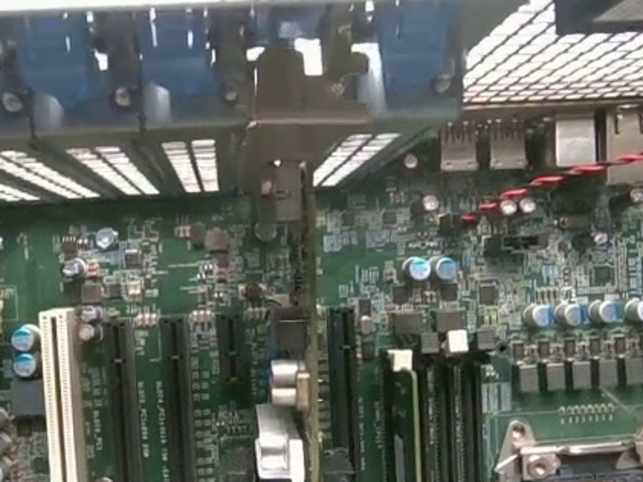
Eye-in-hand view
Am I right that the green motherboard at (188, 296) is closer to the camera than the surface at (367, 54), or not? Answer: no
distance from camera to the surface at (509, 67)? Answer: roughly 16.4cm
Is the surface at (156, 107) or is the surface at (66, 453) the farther one from the camera? Answer: the surface at (66, 453)
what is distance of the surface at (513, 411) to the camera Answer: roughly 23.4cm
